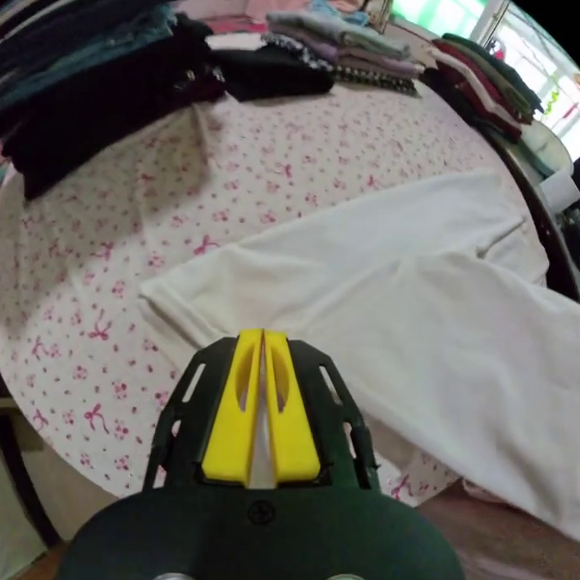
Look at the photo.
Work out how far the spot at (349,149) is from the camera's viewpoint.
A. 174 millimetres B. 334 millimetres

B. 334 millimetres

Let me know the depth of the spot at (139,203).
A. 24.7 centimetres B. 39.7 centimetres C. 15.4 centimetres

A. 24.7 centimetres

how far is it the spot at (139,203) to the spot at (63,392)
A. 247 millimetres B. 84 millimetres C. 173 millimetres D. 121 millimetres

A. 247 millimetres

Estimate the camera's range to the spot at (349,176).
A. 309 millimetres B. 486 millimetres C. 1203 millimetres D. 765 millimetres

A. 309 millimetres

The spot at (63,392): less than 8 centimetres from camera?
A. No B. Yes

A. No

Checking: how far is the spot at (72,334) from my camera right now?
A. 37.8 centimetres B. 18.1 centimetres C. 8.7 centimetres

B. 18.1 centimetres

